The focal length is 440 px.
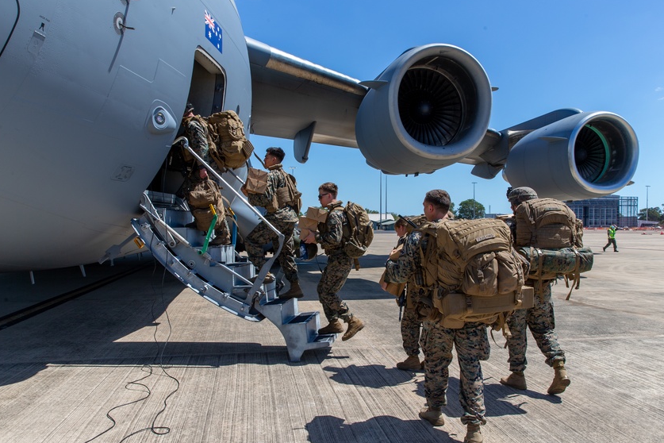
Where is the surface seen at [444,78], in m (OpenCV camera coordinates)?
(2.10, -2.66, 8.07)

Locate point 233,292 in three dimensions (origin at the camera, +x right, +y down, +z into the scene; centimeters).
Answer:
(-96, 70, 430)

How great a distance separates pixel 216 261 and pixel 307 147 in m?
6.45

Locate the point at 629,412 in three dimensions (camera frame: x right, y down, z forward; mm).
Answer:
(2073, 1328, 2935)

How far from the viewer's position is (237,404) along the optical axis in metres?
3.06

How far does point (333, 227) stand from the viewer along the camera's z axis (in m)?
4.17

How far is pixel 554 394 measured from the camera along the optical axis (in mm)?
3261

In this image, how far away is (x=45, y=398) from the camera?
316 cm

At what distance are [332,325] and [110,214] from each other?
2.42 meters

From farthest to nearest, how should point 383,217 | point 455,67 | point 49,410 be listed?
point 383,217
point 455,67
point 49,410

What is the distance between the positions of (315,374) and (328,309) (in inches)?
34.5

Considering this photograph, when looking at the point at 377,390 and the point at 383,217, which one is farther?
the point at 383,217

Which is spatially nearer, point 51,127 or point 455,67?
point 51,127

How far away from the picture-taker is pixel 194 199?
4.50 metres

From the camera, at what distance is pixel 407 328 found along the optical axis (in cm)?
389

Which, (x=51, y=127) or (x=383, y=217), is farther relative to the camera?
(x=383, y=217)

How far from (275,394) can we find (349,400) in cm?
55

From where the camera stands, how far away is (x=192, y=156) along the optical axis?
4653mm

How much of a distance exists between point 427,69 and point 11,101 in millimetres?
6537

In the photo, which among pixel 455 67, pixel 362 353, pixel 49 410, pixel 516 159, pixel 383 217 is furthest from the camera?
pixel 383 217

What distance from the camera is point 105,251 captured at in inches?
196

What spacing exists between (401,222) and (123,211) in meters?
2.69

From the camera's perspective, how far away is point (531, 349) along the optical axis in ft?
14.6
